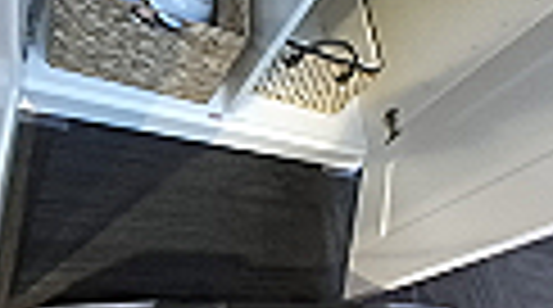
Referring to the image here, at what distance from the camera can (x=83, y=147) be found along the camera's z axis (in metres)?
0.77

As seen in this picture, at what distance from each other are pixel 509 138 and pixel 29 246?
77.5 cm

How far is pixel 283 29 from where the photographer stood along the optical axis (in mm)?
656

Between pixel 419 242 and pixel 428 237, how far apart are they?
0.02 metres

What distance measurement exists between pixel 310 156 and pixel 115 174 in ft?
1.49

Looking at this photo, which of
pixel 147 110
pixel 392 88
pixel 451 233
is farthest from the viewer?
pixel 392 88

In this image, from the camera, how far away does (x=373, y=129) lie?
3.392 ft

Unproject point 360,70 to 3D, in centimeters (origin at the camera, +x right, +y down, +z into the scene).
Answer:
(18.6, -18.7, 90.4)

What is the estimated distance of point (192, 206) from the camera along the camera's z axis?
32.47 inches

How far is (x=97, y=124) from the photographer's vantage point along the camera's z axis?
808mm

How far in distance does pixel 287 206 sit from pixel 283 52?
0.35 m

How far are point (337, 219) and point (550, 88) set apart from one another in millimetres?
533

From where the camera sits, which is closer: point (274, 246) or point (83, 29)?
point (83, 29)

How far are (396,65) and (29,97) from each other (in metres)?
0.80

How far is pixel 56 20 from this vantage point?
64.0 centimetres

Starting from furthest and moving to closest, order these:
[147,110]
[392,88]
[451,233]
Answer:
[392,88] → [147,110] → [451,233]

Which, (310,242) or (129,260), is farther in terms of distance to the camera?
(310,242)

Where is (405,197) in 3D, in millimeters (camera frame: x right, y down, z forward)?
(253, 84, 798)

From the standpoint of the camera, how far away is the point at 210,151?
0.91 m

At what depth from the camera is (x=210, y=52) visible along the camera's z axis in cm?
72.8

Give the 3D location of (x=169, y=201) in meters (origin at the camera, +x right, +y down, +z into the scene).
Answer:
(-0.210, 0.094, 0.804)

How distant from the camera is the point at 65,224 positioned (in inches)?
27.22
